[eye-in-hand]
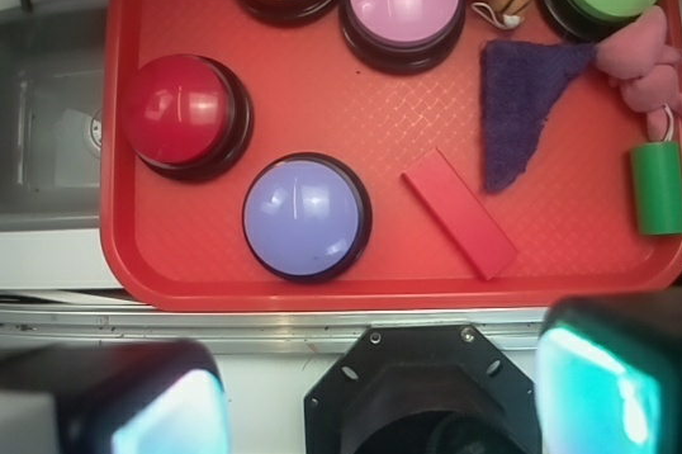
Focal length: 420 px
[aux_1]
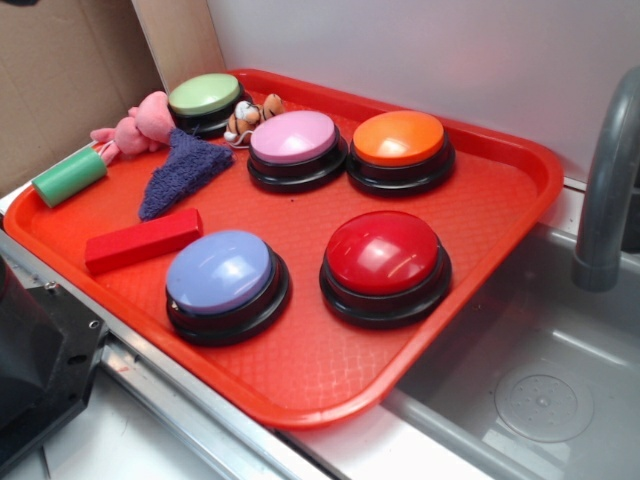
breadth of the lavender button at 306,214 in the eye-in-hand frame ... 8 cm.
